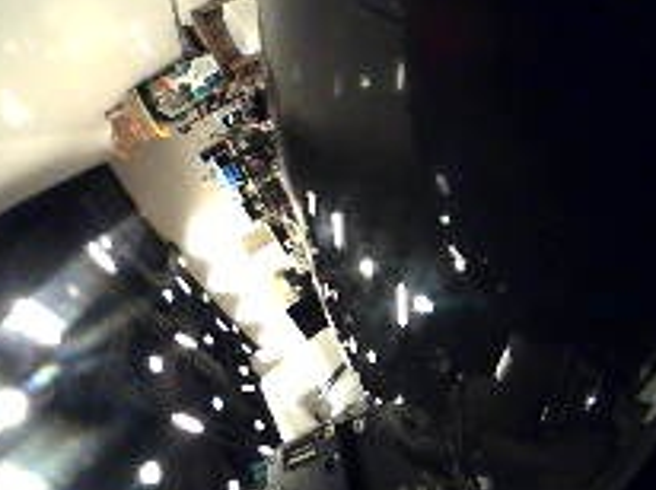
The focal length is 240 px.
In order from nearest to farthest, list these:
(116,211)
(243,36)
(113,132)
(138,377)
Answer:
(243,36) → (113,132) → (138,377) → (116,211)

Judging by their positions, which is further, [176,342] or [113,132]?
[176,342]

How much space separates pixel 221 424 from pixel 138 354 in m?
2.183

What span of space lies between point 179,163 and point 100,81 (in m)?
3.847

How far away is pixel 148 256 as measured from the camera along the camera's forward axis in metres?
4.217

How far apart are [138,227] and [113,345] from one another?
2.799m

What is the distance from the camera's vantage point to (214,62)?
0.884 meters

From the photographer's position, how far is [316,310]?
2.405 meters

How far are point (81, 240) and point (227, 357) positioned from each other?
4.213m

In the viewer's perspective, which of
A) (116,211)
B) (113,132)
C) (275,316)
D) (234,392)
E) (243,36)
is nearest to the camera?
(243,36)

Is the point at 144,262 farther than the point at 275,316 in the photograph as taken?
No

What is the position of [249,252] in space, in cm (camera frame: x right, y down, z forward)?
(-180.0, 21.5, 548.2)

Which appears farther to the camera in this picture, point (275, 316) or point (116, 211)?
point (275, 316)

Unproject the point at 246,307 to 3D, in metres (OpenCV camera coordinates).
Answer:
(-2.095, 1.700, 6.168)

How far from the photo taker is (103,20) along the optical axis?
436 millimetres

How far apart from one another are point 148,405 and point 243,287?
12.102 feet

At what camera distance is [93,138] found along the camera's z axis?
171.2cm

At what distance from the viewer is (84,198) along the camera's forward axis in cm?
283.0

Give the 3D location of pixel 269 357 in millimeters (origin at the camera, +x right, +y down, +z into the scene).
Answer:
(-1568, 3279, 6551)

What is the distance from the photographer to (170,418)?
2.783m

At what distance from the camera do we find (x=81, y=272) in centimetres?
236.7

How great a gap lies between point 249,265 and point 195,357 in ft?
8.152

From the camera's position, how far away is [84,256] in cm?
252.5
